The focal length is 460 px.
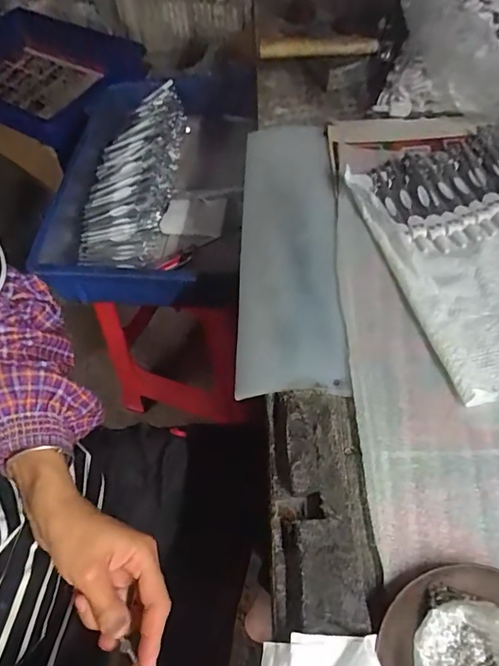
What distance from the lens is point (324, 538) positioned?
0.924 feet

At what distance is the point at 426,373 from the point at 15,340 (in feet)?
1.08

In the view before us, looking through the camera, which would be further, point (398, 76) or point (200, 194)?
point (200, 194)

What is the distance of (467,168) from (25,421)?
478 millimetres

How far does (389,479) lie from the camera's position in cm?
31.8

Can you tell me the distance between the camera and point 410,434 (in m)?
0.34

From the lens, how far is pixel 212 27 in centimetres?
122.6

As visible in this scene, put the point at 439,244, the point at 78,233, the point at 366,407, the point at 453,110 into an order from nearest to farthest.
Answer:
the point at 366,407 < the point at 439,244 < the point at 453,110 < the point at 78,233

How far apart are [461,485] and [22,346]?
35.4cm

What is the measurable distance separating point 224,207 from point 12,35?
95.6 cm

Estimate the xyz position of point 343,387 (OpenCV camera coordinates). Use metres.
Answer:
(0.075, 0.046, 0.367)

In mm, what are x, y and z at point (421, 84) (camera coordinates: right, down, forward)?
(185, -260, 556)

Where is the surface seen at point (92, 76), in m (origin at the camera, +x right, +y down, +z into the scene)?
(-0.346, -0.548, 1.125)

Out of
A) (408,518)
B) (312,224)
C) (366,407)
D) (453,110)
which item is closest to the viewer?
(408,518)

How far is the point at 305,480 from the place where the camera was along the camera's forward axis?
12.01 inches

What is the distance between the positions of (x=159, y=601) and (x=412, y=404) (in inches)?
9.27

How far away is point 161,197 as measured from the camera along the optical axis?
724 mm

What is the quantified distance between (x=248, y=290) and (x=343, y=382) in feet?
0.48

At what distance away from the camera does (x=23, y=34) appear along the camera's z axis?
125.2 centimetres

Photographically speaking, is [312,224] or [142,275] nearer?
[312,224]

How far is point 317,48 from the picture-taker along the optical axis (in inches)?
23.36

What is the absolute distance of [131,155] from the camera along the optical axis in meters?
0.74

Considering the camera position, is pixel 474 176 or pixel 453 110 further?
pixel 453 110
